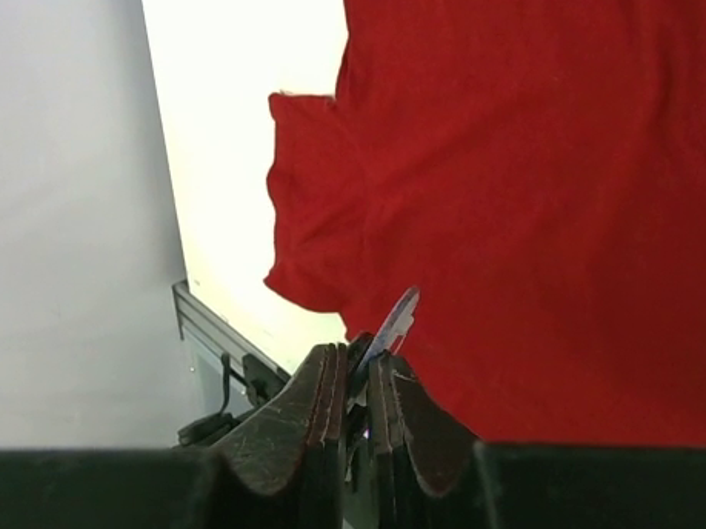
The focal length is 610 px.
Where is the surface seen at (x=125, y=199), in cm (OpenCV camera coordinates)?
(-28.4, -8.2, 75.7)

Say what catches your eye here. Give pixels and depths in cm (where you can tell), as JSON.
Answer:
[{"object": "red fabric", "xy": [597, 146], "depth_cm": 28.7}, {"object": "brooch", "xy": [397, 316]}]

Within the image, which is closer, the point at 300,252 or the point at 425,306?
the point at 425,306

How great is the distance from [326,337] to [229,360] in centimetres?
21.2

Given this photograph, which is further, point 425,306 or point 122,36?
point 122,36

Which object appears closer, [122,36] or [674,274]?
[674,274]

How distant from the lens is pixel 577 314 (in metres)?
0.330

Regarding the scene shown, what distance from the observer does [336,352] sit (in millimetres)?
124

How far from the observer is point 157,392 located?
0.898m

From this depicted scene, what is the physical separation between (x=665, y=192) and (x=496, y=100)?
102 mm

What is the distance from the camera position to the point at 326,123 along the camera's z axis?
44.6 cm

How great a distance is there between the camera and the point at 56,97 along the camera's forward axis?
0.664 meters

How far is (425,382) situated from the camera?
461 mm

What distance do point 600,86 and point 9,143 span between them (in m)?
0.617

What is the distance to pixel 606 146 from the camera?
28.3 cm

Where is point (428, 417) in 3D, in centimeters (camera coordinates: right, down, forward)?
(1.1, 2.2, 9.0)

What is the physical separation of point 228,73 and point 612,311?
1.288ft

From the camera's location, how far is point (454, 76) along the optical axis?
1.116 ft
